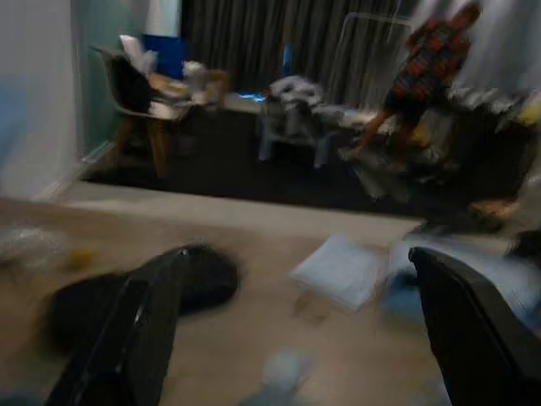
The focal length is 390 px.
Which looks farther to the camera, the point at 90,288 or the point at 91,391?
the point at 90,288

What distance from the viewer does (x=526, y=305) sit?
41.4 cm

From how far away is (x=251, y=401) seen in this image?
11.59 inches

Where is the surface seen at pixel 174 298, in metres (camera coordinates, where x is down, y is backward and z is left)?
(0.024, -0.095, 0.024)

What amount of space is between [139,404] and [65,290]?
0.33 metres

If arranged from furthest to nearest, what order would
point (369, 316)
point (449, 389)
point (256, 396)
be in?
point (369, 316)
point (256, 396)
point (449, 389)

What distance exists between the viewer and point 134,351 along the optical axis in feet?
0.23

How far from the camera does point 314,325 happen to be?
15.48 inches

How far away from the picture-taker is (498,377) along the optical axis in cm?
6.8

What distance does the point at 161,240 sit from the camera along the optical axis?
1.619ft

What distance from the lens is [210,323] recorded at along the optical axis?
374mm

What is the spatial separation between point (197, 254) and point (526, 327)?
388 mm

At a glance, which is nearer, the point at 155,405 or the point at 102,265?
the point at 155,405

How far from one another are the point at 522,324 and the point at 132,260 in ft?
1.42

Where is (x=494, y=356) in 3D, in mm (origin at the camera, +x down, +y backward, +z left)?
(28, -69, -41)

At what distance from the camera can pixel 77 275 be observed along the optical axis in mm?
414

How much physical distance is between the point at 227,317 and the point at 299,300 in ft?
0.29

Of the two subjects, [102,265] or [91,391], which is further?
[102,265]

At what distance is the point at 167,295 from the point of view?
0.294 feet

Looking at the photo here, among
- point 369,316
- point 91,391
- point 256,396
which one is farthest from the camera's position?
point 369,316

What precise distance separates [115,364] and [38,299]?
15.04 inches

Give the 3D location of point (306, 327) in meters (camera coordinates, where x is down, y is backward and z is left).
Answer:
(0.127, -0.388, -0.037)
